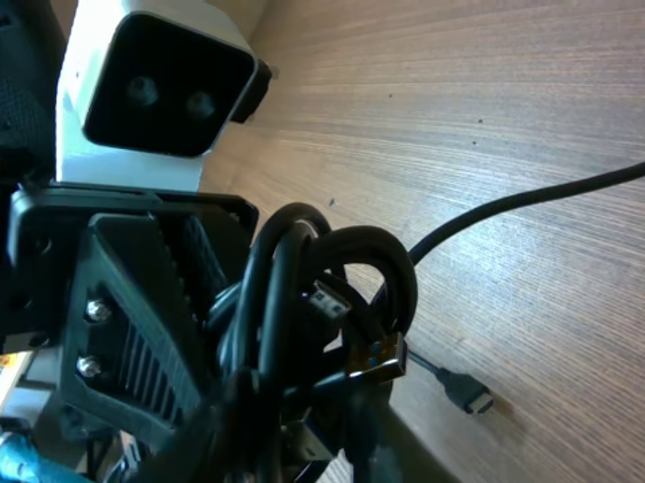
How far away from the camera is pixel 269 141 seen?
64.6 centimetres

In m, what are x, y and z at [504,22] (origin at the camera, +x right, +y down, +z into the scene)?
(0.165, -0.200, 0.402)

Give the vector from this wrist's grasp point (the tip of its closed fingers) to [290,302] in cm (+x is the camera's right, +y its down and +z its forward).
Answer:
(-0.2, -2.1, 0.5)

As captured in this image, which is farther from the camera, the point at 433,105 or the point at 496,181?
the point at 433,105

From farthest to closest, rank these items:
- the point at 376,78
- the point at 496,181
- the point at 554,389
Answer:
1. the point at 376,78
2. the point at 496,181
3. the point at 554,389

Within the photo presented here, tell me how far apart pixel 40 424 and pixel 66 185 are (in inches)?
108.59

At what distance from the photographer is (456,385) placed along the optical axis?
0.31m

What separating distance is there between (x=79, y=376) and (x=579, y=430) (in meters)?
0.26

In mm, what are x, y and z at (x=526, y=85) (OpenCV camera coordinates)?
(165, -127, 361)

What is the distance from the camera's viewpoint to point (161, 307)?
112mm

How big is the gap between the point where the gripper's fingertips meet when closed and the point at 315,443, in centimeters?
1.5

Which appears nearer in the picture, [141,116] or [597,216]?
[141,116]

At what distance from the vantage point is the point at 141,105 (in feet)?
0.39

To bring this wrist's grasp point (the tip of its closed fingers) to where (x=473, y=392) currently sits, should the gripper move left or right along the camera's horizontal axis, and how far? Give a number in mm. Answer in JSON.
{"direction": "right", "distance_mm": 106}

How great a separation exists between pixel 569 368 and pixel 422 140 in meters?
0.24

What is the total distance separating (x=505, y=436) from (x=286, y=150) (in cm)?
43.9

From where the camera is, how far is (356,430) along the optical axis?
0.276 ft

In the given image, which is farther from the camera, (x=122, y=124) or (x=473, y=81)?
(x=473, y=81)

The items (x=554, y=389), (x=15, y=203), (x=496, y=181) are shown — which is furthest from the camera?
(x=496, y=181)

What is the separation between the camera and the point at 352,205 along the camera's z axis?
459 millimetres

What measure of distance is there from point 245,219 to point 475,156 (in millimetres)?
255

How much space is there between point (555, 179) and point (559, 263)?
0.06m

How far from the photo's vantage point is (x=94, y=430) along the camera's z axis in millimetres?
131

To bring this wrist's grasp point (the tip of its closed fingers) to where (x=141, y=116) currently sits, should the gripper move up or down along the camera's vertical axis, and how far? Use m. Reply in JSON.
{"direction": "up", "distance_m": 0.070}

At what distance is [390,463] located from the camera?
63 mm

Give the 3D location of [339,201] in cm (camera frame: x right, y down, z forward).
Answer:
(1.8, -4.3, 47.6)

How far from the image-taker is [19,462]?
1.90 metres
